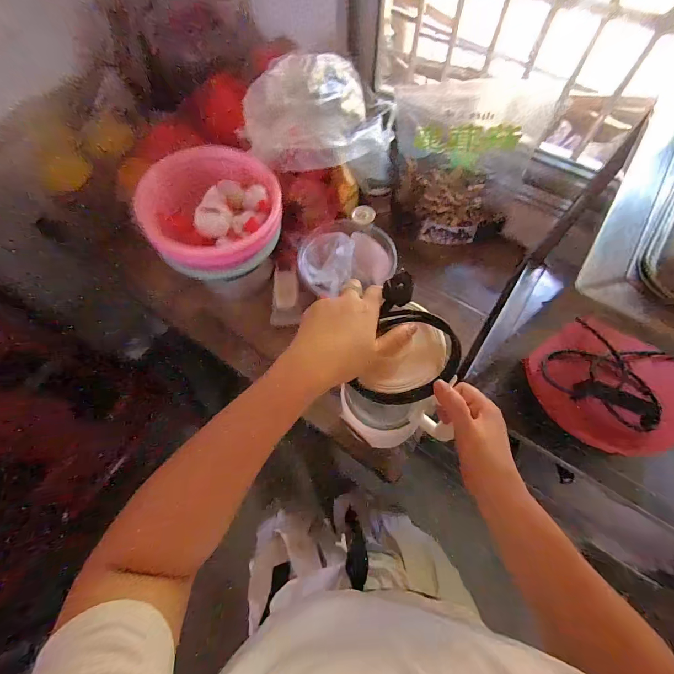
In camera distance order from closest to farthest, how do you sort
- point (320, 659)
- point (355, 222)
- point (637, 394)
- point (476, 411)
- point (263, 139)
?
point (320, 659)
point (476, 411)
point (637, 394)
point (263, 139)
point (355, 222)

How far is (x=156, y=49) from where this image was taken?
82.5 cm

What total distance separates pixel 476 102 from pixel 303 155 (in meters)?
0.550

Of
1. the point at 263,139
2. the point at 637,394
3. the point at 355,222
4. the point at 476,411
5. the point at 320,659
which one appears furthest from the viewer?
the point at 355,222

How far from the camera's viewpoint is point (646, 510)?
0.612m

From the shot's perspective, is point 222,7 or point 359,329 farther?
point 222,7

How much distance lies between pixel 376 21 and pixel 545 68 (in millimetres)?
395

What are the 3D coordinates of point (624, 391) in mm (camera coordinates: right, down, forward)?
(480, 91, 567)

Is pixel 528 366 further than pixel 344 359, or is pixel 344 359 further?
pixel 528 366

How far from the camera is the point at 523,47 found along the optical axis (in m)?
0.770

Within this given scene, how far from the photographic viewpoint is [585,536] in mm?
651

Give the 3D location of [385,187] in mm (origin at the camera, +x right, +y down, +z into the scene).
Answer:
(129, -403, 905)

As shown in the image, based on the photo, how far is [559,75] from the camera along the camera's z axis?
75.6 centimetres

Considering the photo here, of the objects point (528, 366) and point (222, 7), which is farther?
point (222, 7)

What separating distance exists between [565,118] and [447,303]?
64.0 cm

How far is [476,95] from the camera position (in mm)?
888

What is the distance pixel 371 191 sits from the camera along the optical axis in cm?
91.4

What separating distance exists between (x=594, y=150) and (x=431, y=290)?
1.652ft

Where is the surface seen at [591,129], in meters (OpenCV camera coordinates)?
(0.612, -0.500, 0.816)

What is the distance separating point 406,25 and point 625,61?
1.628 ft

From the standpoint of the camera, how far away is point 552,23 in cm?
70.8

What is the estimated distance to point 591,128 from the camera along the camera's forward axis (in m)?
0.816

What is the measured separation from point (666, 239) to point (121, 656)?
1.860 feet
